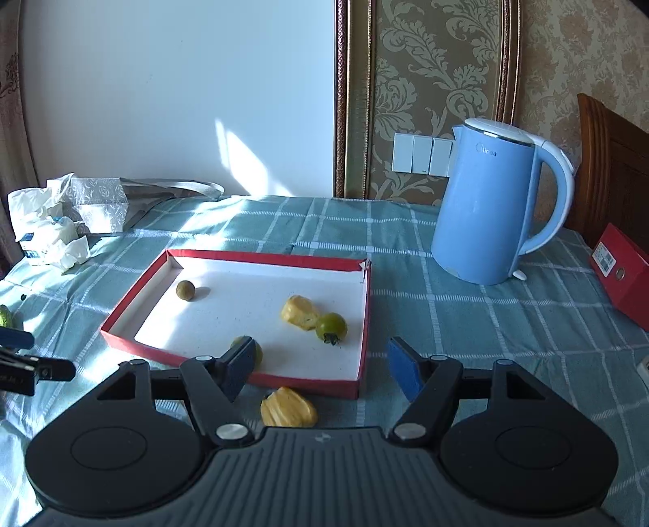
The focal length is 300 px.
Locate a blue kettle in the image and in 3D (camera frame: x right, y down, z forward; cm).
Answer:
(487, 203), at (22.6, -9.2, 36.5)

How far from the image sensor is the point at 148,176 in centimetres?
80.3

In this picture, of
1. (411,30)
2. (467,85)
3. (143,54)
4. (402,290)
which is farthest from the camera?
(143,54)

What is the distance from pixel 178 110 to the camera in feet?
2.240

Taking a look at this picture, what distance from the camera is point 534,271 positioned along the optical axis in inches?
17.45

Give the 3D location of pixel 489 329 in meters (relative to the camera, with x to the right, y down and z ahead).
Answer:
(0.218, 0.077, 0.348)

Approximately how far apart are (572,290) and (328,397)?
455 mm

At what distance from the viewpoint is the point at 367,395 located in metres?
0.285

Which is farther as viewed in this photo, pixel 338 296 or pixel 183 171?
pixel 183 171

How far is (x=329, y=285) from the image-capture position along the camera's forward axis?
410 millimetres

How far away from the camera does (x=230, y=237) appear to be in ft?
1.710

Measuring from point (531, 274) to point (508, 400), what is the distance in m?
0.488

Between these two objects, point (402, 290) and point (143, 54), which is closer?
point (402, 290)

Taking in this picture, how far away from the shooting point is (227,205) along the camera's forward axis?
0.623 meters

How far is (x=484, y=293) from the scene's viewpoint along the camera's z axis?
406 mm

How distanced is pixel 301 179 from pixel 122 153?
23.57 inches

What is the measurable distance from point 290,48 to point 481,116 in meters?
0.460

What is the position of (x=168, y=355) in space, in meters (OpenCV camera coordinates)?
(-0.160, 0.089, 0.281)
